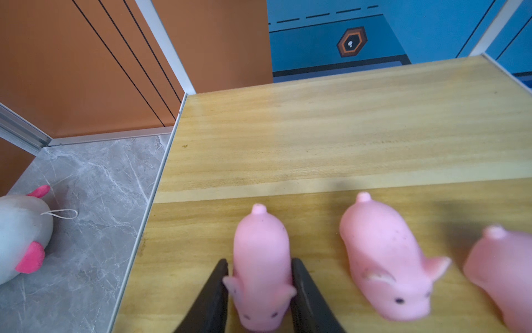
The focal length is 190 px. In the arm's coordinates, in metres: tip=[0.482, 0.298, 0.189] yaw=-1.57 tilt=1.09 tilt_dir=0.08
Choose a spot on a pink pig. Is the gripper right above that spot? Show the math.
Pink pig: pixel (260, 239)
Spot straight below the gripper: (261, 269)
Offset right in the picture: about 0.002 m
Offset up in the picture: about 0.008 m
Picture right, in the arm's axes = (cos(yaw), sin(yaw)) = (cos(-1.57), sin(-1.57)) = (0.001, -1.000)
Picture up, in the arm's axes = (-sin(yaw), cos(yaw)) = (1.000, 0.001)
Move = offset right * picture right + offset up * picture up = 0.002 * (0.001, -1.000) + 0.008 * (1.000, 0.001) = (0.008, -0.002) m
Goal = tip + move = (0.482, 0.298) + (0.008, -0.002) = (0.490, 0.296) m
Length of the move = sqrt(0.008^2 + (-0.002)^2) = 0.008 m
Lined up (within 0.02 m)? 0.008 < 0.02, so yes
